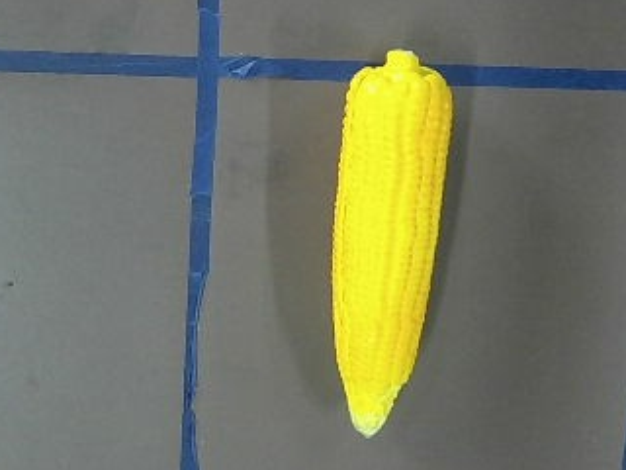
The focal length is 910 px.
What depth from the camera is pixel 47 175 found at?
1.401ft

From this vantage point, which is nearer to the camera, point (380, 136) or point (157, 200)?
point (380, 136)

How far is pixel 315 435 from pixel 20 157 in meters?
0.208

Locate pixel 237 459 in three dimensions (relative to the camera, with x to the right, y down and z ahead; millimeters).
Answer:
(-40, 117, 479)

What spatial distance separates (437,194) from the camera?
1.371 feet

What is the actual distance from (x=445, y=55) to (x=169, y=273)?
171mm

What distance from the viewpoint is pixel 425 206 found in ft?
1.353

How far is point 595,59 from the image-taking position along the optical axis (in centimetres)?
45.4

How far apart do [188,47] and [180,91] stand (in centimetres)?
2.1

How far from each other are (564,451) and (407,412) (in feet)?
0.294

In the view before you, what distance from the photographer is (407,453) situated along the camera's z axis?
1.615 ft

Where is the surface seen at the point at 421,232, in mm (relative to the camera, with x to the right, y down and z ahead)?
(48, -2, 416)

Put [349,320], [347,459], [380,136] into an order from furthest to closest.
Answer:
[347,459] > [349,320] > [380,136]

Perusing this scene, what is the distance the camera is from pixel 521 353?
0.488 meters

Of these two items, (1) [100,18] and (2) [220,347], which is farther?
(2) [220,347]

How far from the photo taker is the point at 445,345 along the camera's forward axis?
0.480 metres

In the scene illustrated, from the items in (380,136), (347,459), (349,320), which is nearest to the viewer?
(380,136)

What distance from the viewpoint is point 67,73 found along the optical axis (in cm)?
41.6

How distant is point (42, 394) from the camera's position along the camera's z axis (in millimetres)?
454

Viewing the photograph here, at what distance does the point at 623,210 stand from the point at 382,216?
5.58 inches

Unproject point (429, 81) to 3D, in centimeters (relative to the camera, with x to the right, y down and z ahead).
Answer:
(5.1, -6.7, 40.1)

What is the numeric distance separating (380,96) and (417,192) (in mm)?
46

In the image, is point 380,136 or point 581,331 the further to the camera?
point 581,331
